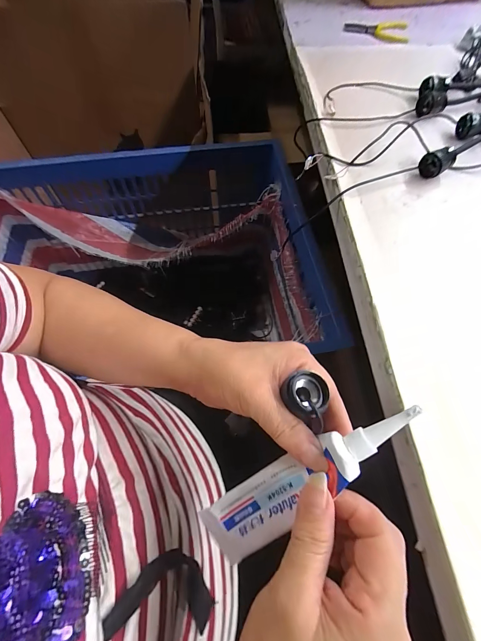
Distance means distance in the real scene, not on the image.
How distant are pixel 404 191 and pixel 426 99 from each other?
0.582 ft

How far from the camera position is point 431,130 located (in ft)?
1.322

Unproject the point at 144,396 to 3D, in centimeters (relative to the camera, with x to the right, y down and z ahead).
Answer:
(-11.6, 9.2, 35.5)

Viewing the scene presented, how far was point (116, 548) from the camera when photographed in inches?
7.93

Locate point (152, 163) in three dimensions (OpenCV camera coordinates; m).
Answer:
(-0.236, -0.423, 0.791)

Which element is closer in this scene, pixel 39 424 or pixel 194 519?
pixel 39 424

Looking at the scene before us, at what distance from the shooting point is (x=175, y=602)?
22.4cm

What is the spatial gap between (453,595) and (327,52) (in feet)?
2.385

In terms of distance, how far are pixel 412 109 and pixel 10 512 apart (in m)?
0.603

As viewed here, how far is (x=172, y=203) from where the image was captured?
910 mm

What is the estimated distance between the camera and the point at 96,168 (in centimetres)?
78.8

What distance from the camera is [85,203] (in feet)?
2.841

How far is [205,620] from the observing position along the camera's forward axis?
0.250 metres

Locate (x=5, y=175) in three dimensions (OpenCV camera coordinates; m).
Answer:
(-0.622, -0.383, 0.777)

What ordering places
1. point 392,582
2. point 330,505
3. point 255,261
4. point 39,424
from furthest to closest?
point 255,261, point 39,424, point 330,505, point 392,582

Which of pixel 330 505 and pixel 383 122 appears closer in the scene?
pixel 330 505

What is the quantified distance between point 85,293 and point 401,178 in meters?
0.383

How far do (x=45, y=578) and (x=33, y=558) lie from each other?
0.012 metres

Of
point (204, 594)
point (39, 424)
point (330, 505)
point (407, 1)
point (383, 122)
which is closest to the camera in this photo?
point (330, 505)

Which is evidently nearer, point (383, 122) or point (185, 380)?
point (185, 380)

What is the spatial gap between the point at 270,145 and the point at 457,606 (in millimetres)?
916

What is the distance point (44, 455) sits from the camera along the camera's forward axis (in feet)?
0.569

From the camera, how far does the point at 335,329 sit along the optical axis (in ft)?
1.866
